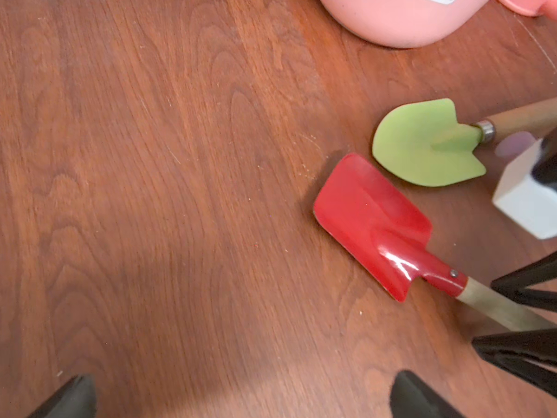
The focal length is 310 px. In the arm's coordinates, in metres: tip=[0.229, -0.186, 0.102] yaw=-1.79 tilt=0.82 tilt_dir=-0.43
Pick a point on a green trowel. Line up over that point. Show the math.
Green trowel: pixel (429, 145)
Spot straight below the gripper: (208, 350)
Error right in the picture ≈ 0.180 m
Error up in the picture ≈ 0.147 m
Picture right, in the arm's axes = (cos(yaw), sin(yaw)) = (cos(-1.79), sin(-1.79)) = (-0.217, -0.976)
Picture up, in the arm's axes = (-sin(yaw), cos(yaw)) = (0.976, -0.217)
Move = error right × picture right + error up × picture up = 0.180 × (-0.217, -0.976) + 0.147 × (0.976, -0.217) = (0.104, -0.208) m
Goal = tip + move = (0.229, -0.186) + (0.104, -0.208) = (0.333, -0.394) m
Distance to move = √(0.104² + (-0.208)²) = 0.233 m
Lined up before moving (within 0.02 m)? 0.233 ≥ 0.02, so no
